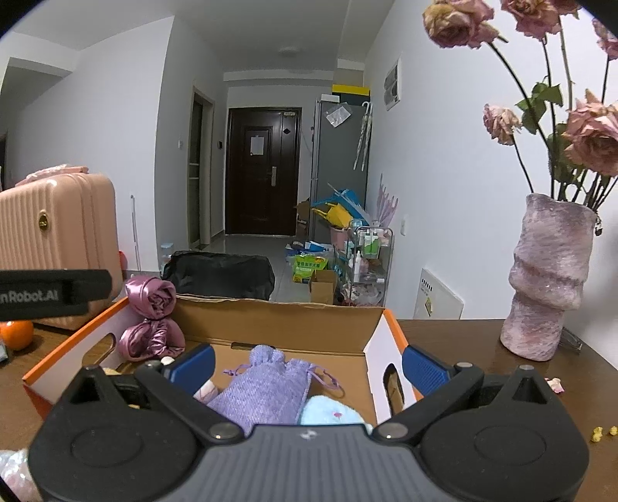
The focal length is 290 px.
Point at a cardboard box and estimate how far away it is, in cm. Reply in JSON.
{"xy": [323, 283], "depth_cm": 199.5}
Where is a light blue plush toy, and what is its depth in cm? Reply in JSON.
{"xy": [320, 410], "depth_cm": 21.1}
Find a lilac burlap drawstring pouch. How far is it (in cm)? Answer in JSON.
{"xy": [271, 391], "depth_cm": 21.9}
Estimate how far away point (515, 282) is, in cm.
33.8
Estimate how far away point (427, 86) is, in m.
1.15
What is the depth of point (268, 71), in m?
3.45
